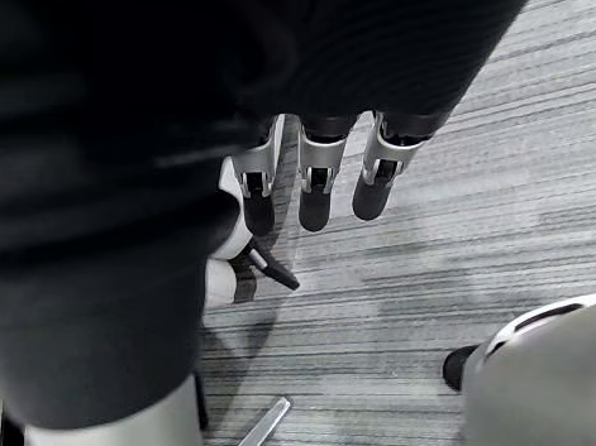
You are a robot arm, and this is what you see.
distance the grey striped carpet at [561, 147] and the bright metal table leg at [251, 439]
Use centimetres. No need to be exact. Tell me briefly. Roughly 63 cm.
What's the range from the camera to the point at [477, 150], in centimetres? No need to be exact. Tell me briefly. Depth: 58 cm.
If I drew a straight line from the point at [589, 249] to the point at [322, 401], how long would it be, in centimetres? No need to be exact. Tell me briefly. Roughly 43 cm in a straight line.
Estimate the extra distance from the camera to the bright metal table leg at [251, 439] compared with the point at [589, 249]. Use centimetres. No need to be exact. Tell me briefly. Estimated 8 cm.
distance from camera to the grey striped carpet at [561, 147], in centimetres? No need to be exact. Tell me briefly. I'd estimate 55 cm.
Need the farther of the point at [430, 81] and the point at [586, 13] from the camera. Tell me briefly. The point at [586, 13] is the more distant one.
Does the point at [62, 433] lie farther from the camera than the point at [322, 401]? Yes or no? No
